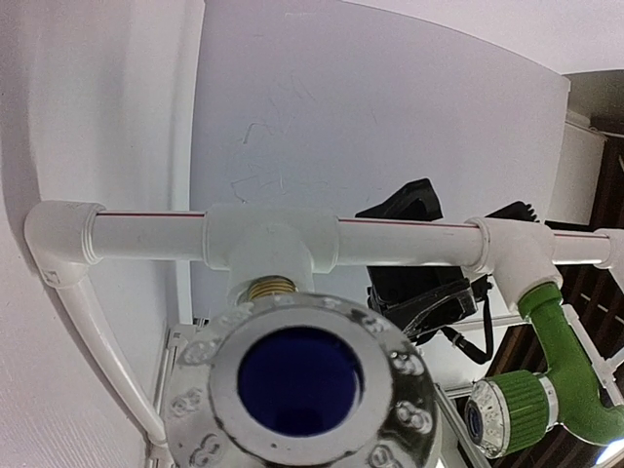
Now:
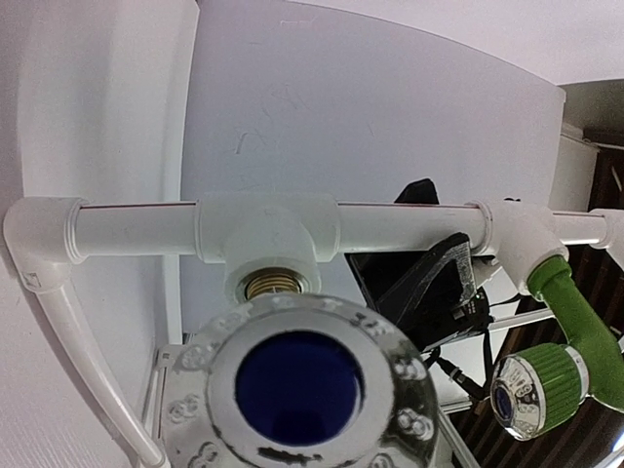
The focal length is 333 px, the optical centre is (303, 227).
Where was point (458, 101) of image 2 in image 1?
[462, 91]
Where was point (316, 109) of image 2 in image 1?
[320, 99]
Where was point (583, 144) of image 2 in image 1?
[590, 133]
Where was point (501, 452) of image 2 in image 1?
hidden
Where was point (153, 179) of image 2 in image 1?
[162, 172]
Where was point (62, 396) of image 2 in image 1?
[81, 378]
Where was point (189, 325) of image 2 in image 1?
[199, 310]
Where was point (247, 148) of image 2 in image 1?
[253, 138]
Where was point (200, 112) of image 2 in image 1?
[207, 104]
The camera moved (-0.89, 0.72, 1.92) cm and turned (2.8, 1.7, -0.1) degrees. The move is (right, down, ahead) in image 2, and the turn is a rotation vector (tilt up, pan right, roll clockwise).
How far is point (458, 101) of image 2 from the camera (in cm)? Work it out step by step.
Same point in image 1: (462, 91)
Lens distortion: too large to triangulate
Depth by eye ≈ 67.0 cm
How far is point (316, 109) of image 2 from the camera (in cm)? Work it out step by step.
Same point in image 1: (320, 99)
Lens distortion: too large to triangulate
Depth by eye ≈ 62.9 cm
